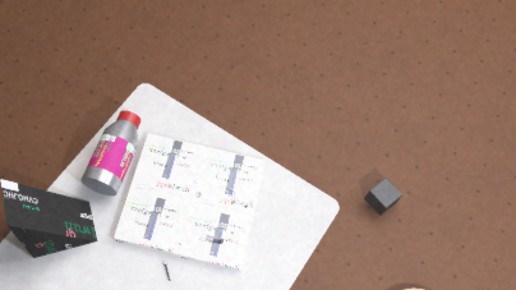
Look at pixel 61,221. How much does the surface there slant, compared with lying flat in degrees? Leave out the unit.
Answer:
57
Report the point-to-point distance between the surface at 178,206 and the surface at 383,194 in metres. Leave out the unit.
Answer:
0.25
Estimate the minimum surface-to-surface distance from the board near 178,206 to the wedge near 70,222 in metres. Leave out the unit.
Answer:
0.02
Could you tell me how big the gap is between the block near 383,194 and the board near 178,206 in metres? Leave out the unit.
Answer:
0.13
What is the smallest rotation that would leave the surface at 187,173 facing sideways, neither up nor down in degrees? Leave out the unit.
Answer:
90
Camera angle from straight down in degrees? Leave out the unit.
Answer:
26
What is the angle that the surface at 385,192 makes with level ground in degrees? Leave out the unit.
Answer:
0
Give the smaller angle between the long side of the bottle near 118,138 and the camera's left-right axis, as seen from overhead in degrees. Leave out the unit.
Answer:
73
